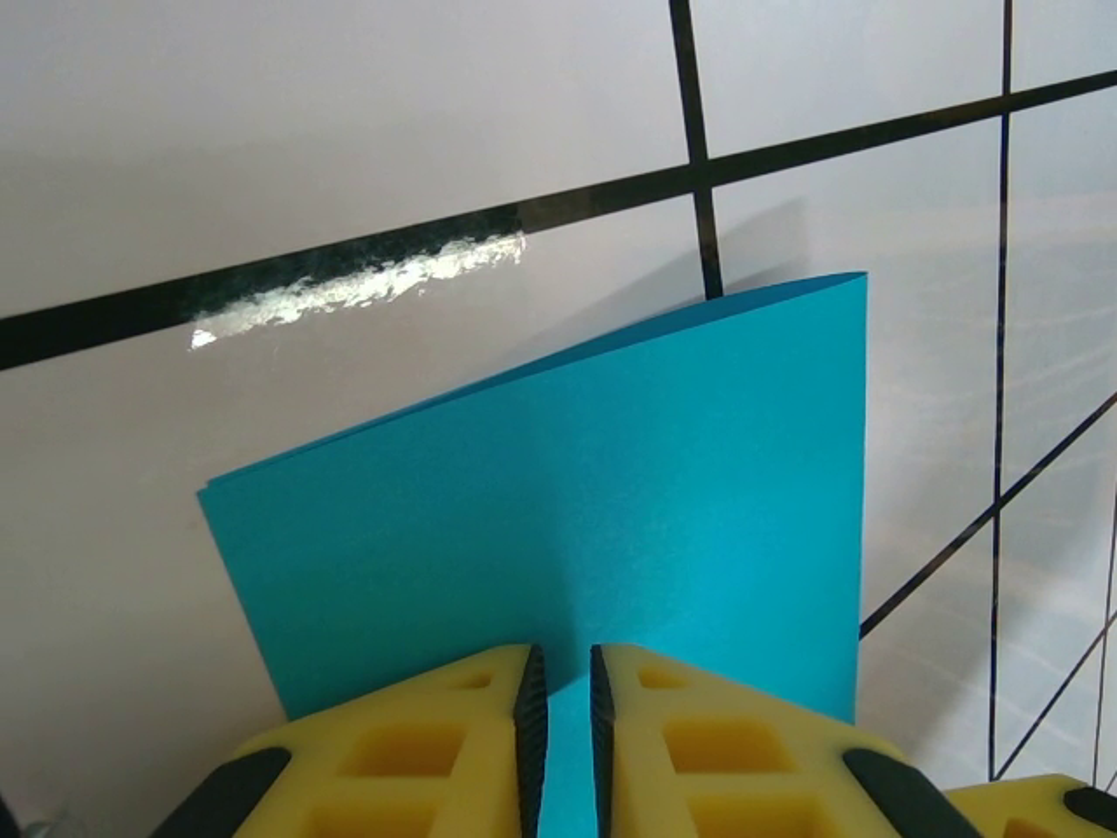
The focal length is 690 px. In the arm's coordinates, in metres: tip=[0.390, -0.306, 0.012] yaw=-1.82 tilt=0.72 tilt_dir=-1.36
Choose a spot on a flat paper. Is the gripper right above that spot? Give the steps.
Flat paper: pixel (578, 470)
Going straight down, the gripper lands at: (560, 670)
Gap right in the picture ≈ 0.001 m
Gap up in the picture ≈ 0.028 m
Picture right, in the arm's axes = (cos(yaw), sin(yaw)) = (cos(-1.82), sin(-1.82)) = (-0.247, -0.969)
Picture up, in the arm's axes = (-sin(yaw), cos(yaw)) = (0.969, -0.247)
Move = gap right * picture right + gap up * picture up = 0.001 * (-0.247, -0.969) + 0.028 * (0.969, -0.247) = (0.027, -0.008) m
Goal = tip + move = (0.390, -0.306) + (0.027, -0.008) = (0.417, -0.314) m
Length of the move = sqrt(0.027^2 + (-0.008)^2) = 0.028 m
Lined up (within 0.02 m)? 0.028 >= 0.02, so no
